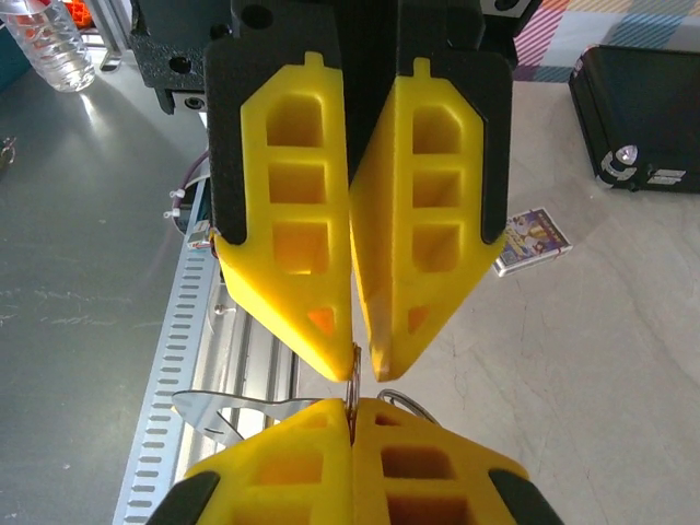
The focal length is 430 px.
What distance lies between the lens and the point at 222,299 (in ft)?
1.44

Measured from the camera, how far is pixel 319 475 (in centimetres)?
7.1

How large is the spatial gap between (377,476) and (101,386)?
0.41 m

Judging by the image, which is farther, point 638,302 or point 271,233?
point 638,302

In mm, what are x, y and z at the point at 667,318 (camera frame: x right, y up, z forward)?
(337, -57, 445)

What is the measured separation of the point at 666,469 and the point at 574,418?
0.08 meters

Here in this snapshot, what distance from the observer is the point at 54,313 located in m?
0.42

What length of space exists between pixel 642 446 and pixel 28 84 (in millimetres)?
841

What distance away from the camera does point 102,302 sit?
432mm

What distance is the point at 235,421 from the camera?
1.247ft

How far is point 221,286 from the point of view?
17.59 inches

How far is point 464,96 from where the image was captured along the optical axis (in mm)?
89

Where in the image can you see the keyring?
(352, 383)

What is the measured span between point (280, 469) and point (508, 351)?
39.2 cm

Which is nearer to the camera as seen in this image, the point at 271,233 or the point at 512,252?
the point at 271,233

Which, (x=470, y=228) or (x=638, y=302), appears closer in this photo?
(x=470, y=228)

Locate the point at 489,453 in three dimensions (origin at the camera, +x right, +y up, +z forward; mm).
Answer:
(23, -30, 68)

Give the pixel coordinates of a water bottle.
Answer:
[49, 49]

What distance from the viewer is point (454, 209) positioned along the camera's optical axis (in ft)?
0.29

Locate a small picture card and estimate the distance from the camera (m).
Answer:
(531, 235), 0.471 m
